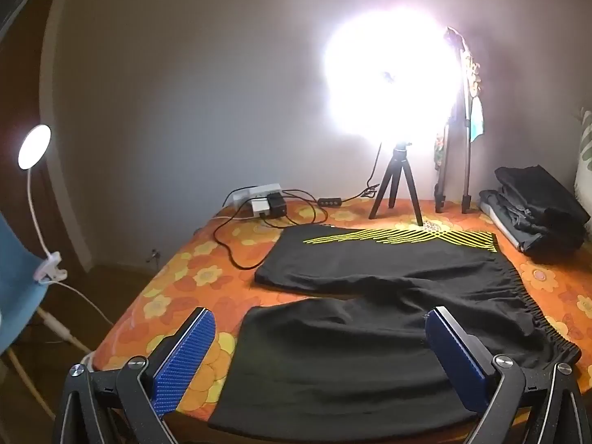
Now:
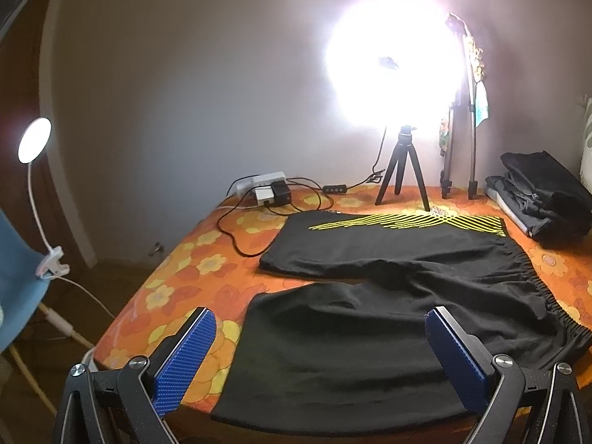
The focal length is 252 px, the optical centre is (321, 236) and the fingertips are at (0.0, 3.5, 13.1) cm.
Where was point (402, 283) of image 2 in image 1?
[393, 299]
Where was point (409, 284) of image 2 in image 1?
[400, 301]
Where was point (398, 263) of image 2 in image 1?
[389, 280]
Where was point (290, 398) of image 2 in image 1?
[284, 408]
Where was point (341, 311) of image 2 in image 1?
[333, 326]
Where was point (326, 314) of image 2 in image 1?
[319, 329]
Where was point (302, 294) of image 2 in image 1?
[295, 308]
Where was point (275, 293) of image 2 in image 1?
[270, 307]
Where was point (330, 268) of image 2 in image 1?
[323, 283]
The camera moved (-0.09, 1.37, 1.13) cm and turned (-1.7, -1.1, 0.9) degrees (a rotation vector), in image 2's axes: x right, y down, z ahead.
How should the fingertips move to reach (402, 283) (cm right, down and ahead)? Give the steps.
In image 1: (393, 299)
Lens distortion: small
With the camera's turn undone = (393, 299) rotated by (1.7, 1.1, -0.9) degrees = (399, 290)
Shift in y = 290 - 283 = 7 px, too small to triangulate
Depth: about 33.6 cm
Right of the camera: about 11.3 cm
Down from the camera: about 6.5 cm
From the fingertips = (right, down, depth) - fingertips = (11.3, 6.5, 33.6) - (0.0, 3.5, 13.1) = (11.3, 3.0, 20.5) cm
If I closed now, would that point be between the fingertips? no
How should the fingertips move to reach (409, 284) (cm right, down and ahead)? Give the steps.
In image 1: (400, 301)
Lens distortion: small
With the camera's turn undone = (400, 301) rotated by (1.7, 1.1, -0.9) degrees = (406, 292)
Shift in y = 292 - 284 = 8 px, too small to triangulate
Depth: about 33.0 cm
Right of the camera: about 12.3 cm
Down from the camera: about 6.7 cm
From the fingertips = (right, down, depth) - fingertips = (12.3, 6.7, 33.0) - (0.0, 3.5, 13.1) = (12.3, 3.2, 19.9) cm
If I closed now, would that point be between the fingertips? no
